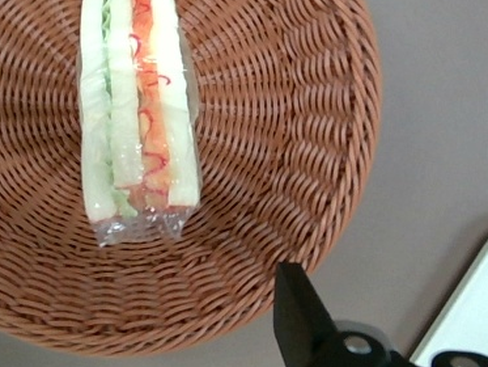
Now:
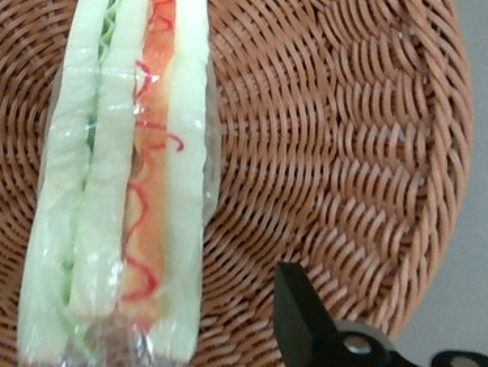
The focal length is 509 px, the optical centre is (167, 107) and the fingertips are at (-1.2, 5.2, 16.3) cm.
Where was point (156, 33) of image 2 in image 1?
[139, 14]
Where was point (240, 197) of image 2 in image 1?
[227, 130]
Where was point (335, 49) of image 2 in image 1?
[276, 7]
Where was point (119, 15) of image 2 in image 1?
[112, 7]
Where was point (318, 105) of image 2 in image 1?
[272, 51]
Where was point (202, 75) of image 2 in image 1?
[175, 35]
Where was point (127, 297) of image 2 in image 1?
[149, 172]
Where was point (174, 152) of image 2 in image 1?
[165, 85]
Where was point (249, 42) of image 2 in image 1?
[210, 13]
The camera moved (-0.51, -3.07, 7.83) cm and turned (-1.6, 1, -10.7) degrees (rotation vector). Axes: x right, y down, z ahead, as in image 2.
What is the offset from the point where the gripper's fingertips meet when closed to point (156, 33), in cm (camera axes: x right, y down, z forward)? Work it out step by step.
Match in image 1: (139, 14)
Lens distortion: small
Without the rotation = (139, 14) rotated by (1.6, -1, 10.7) degrees = (149, -5)
Shift in y = -5 - 33 = -38 px
Pixels from centre = -5 - 107 = -112 px
Depth = (focal length * move down - pixels from centre * move ahead) / shift = (509 * (-3.07) - (-112) * 7.83) / (-38) = (-1562.63 - (-876.96)) / (-38) = -685.67 / (-38) = 18.0 cm
Right of the camera = (x - centre x) * depth / focal length = (156 - 167) * 18.0 / 509 = -0.4 cm
Down from the camera = (y - centre y) * depth / focal length = (33 - 107) * 18.0 / 509 = -2.6 cm
Offset = (right, down, depth) - fingertips = (-0.4, -2.6, 18.0) - (-1.2, 5.2, 16.3) = (0.8, -7.8, 1.7) cm
Is that point where the fingertips would close? no
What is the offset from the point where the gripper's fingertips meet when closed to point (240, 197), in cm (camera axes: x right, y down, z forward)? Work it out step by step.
Match in image 1: (227, 130)
Lens distortion: small
Without the rotation = (227, 130) rotated by (1.6, -1, 10.7) degrees = (214, 126)
Shift in y = 126 - 197 = -71 px
Pixels from centre = 126 - 107 = 19 px
Depth = (focal length * move down - pixels from centre * move ahead) / shift = (509 * (-3.07) - 19 * 7.83) / (-71) = (-1562.63 - 148.77) / (-71) = -1711.4 / (-71) = 24.1 cm
Right of the camera = (x - centre x) * depth / focal length = (240 - 167) * 24.1 / 509 = 3.5 cm
Down from the camera = (y - centre y) * depth / focal length = (197 - 107) * 24.1 / 509 = 4.3 cm
Offset = (right, down, depth) - fingertips = (3.5, 4.3, 24.1) - (-1.2, 5.2, 16.3) = (4.7, -0.9, 7.8) cm
Is that point where the fingertips would close? no
